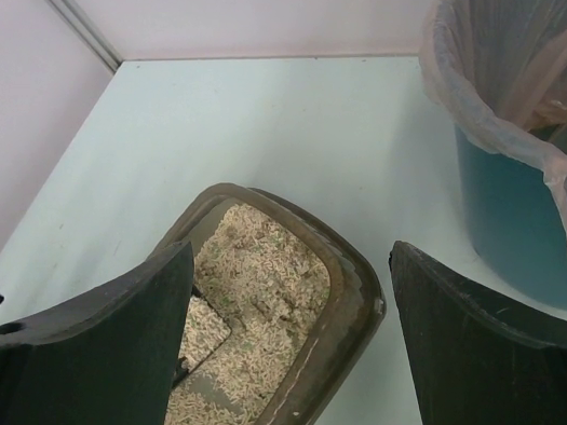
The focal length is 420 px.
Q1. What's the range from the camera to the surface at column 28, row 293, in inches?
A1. 26 in.

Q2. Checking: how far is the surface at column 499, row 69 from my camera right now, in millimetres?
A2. 334 mm.

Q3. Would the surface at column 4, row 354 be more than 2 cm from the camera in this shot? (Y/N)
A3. Y.

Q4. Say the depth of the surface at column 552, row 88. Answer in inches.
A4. 13 in.

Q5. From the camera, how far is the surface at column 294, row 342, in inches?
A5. 17 in.

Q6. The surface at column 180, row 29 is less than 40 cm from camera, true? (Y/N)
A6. N.

